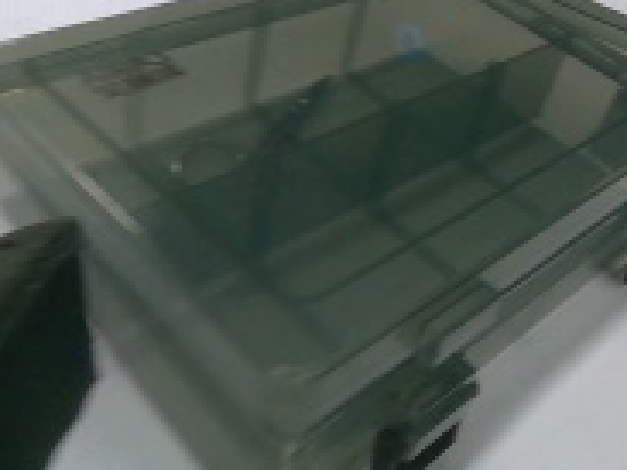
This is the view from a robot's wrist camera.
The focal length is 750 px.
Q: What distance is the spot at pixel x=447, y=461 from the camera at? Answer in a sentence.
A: From the viewpoint of this photo, the spot at pixel x=447, y=461 is 7.1 in away.
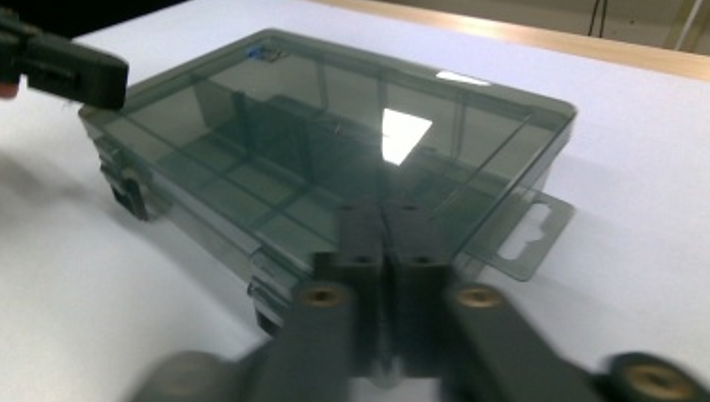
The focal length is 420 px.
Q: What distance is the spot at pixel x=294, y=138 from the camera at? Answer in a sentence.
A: From the viewpoint of this photo, the spot at pixel x=294, y=138 is 8.2 in away.
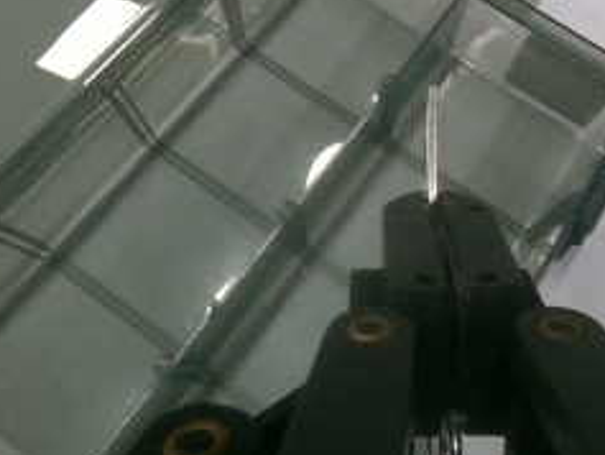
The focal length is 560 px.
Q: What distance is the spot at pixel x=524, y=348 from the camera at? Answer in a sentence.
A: From the viewpoint of this photo, the spot at pixel x=524, y=348 is 2.6 in away.
